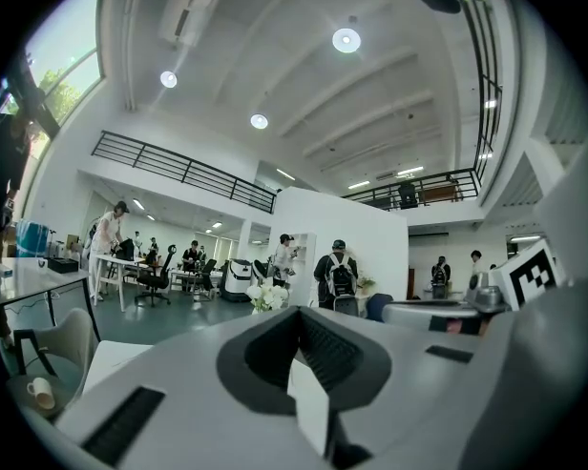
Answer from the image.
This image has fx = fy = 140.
Looking through the camera, point x=365, y=224 is about 2.47 m away.
Looking at point x=374, y=172 and point x=173, y=166, the one further back is point x=374, y=172.
Measured in 3D, the distance from point x=314, y=204 to point x=374, y=172 is 5.07 m.
Point x=419, y=225 lies at roughly 2.92 m from the camera.
The depth of point x=314, y=204 is 3.49 m.
The picture puts point x=318, y=257 at a depth of 3.07 m.
